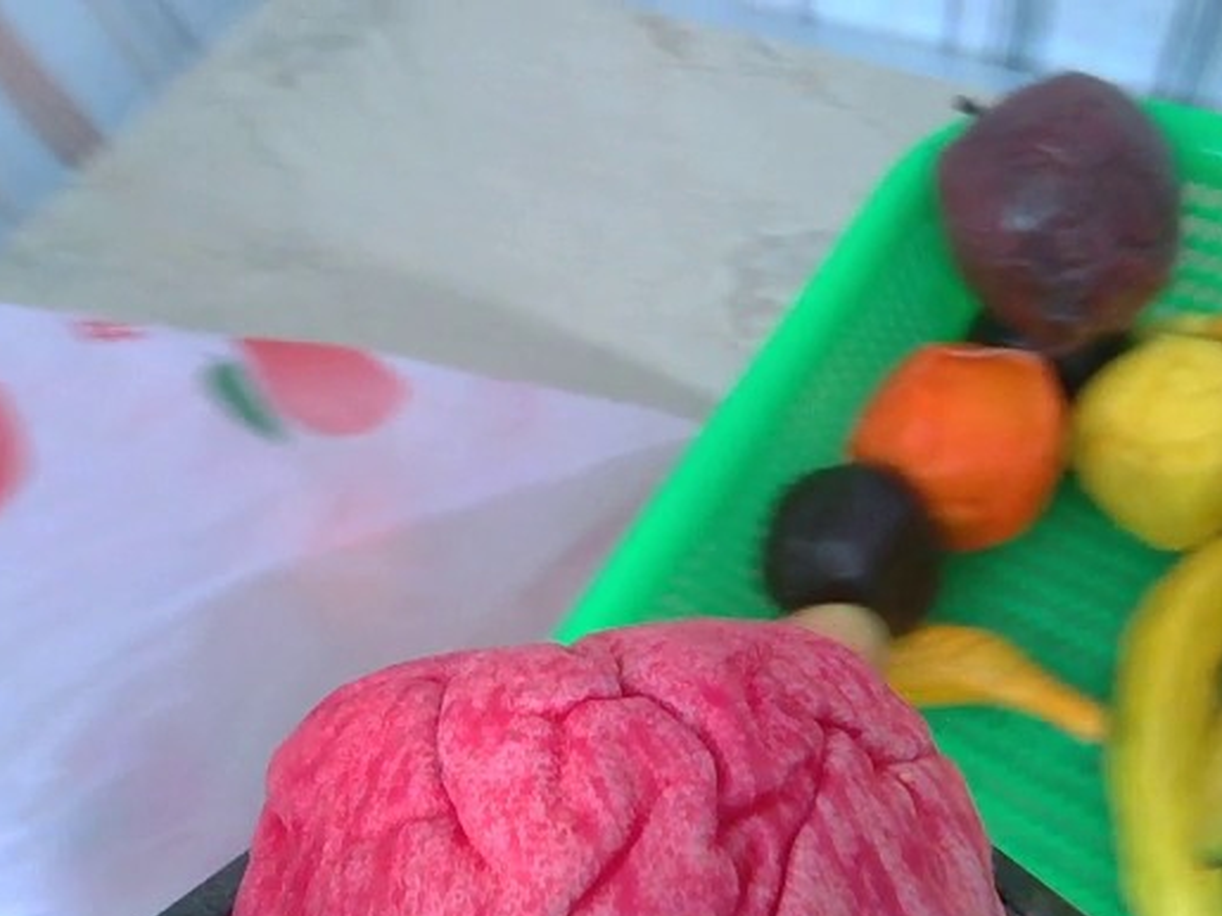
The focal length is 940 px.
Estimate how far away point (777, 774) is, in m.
0.076
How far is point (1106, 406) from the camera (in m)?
0.314
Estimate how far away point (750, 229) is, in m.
0.466
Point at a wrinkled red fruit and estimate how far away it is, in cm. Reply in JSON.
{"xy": [625, 879], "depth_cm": 6.7}
